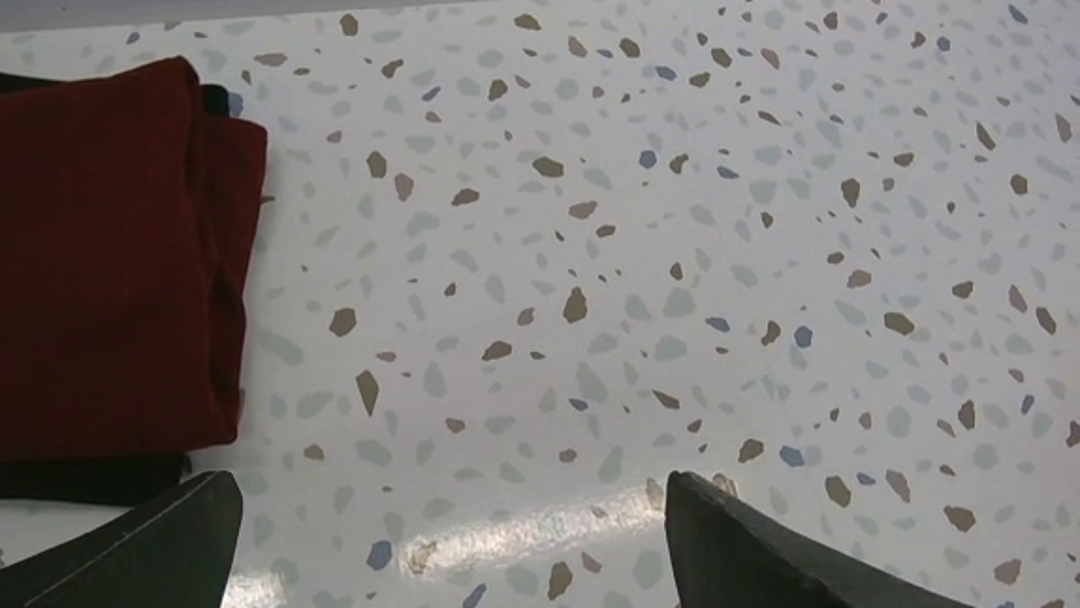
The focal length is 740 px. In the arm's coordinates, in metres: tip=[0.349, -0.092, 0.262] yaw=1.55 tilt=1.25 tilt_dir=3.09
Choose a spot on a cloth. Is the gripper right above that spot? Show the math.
Cloth: at (70, 332)
Where the gripper would land: (416, 606)
Offset right in the image ≈ -0.167 m
Offset up in the image ≈ 0.115 m
Image right, in the arm's axes = (cos(yaw), sin(yaw)) = (cos(1.55), sin(1.55)) = (0.021, 1.000)
Image up, in the arm's axes = (-sin(yaw), cos(yaw)) = (-1.000, 0.021)
Move = offset right × image right + offset up × image up = -0.167 × (0.021, 1.000) + 0.115 × (-1.000, 0.021) = (-0.119, -0.165) m
Target = tip + move = (0.349, -0.092) + (-0.119, -0.165) = (0.230, -0.257) m
Length of the move = √((-0.119)² + (-0.165)²) = 0.203 m
Lined up (within 0.02 m)? 0.203 ≥ 0.02, so no
